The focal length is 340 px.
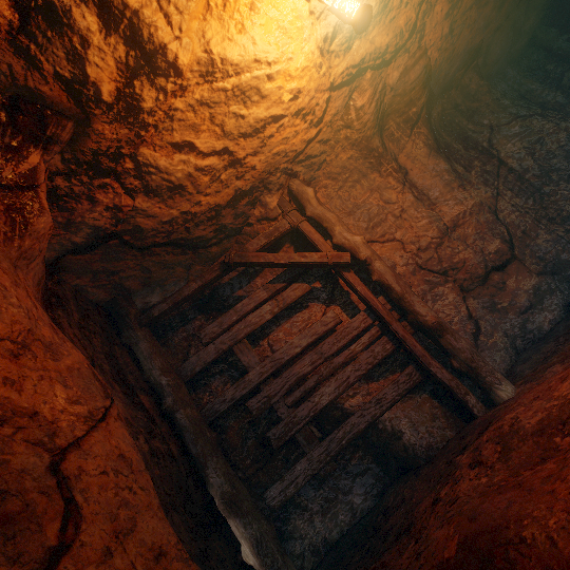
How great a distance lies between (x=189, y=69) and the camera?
3390 mm

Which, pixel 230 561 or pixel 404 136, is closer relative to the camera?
pixel 230 561

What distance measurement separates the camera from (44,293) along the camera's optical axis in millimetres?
3747

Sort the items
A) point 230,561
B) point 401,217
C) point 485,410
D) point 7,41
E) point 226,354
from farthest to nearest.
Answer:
1. point 401,217
2. point 226,354
3. point 485,410
4. point 230,561
5. point 7,41

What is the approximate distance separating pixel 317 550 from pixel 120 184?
5194 millimetres

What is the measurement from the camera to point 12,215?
2.88 m

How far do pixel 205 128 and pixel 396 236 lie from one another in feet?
12.0

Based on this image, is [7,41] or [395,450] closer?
[7,41]

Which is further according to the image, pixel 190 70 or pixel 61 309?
pixel 61 309

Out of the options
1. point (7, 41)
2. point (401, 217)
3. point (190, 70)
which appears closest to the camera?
point (7, 41)

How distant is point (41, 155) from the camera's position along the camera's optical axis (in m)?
3.27

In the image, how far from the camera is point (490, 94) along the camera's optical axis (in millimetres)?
6759

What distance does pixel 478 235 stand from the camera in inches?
229

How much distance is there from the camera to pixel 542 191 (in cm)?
625

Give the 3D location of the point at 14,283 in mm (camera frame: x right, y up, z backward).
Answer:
(-2074, 11, -2703)

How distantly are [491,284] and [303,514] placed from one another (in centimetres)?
472

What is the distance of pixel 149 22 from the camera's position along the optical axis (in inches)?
115

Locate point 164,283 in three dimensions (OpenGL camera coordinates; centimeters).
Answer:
(-202, 2, -578)

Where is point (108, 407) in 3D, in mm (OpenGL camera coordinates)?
(-1469, -1029, -2894)

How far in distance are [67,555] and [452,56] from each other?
26.4 ft

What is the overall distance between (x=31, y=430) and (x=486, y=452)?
343 cm

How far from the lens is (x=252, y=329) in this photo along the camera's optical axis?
512cm

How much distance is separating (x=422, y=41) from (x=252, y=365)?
563 centimetres
